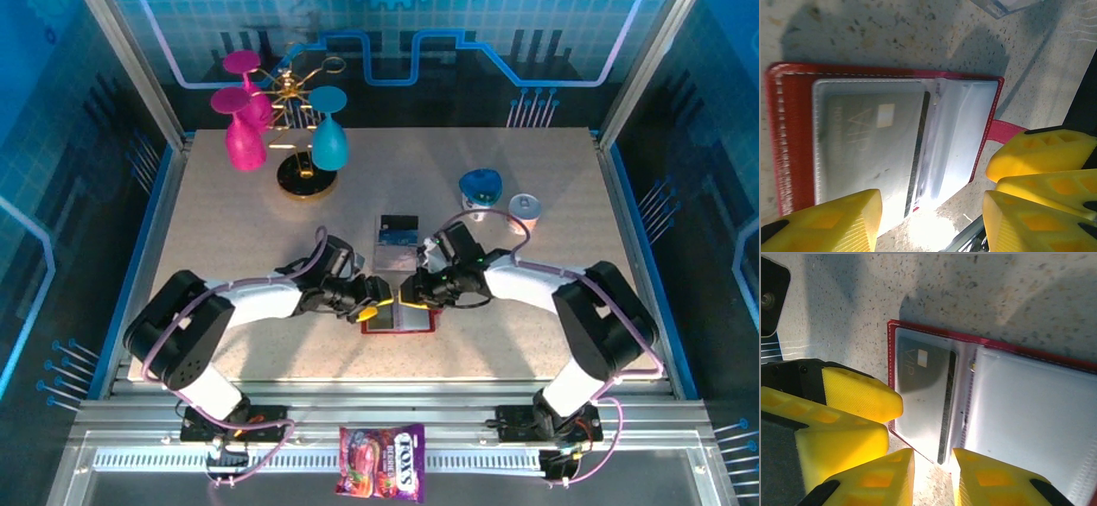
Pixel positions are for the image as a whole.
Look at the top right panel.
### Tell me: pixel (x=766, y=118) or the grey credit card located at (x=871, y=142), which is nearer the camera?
Pixel (x=766, y=118) is nearer.

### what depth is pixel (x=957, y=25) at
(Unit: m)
Close to 0.114 meters.

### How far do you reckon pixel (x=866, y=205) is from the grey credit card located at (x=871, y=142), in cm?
Roughly 2.7 centimeters in a straight line.

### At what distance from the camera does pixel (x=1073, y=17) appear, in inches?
The camera is 10.2 inches from pixel (x=1073, y=17).

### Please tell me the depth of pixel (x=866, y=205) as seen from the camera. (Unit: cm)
It's roughly 7.5 centimeters from the lens.

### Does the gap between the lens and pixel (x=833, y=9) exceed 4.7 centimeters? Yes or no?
yes

